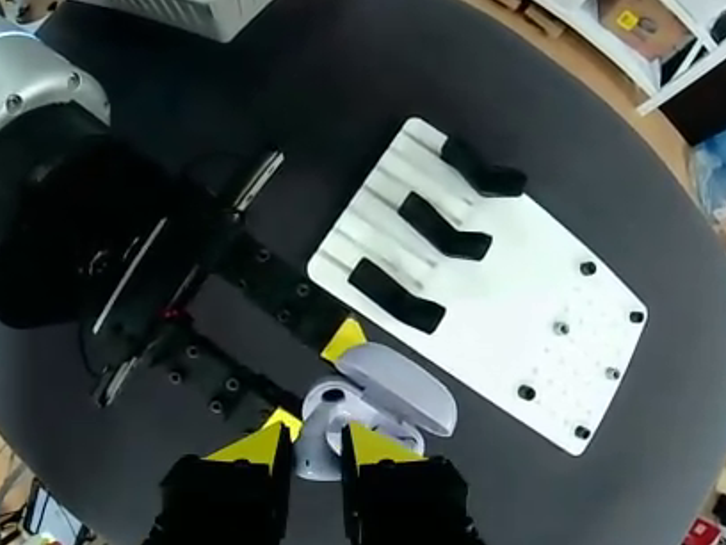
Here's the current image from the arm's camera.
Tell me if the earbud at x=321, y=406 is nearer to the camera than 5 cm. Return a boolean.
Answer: False
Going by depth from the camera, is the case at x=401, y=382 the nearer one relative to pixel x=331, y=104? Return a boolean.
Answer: True
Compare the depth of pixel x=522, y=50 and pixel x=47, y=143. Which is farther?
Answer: pixel x=522, y=50
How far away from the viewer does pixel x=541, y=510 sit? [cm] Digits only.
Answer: 27.1
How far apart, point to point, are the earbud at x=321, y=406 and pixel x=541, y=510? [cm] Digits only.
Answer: 29.1
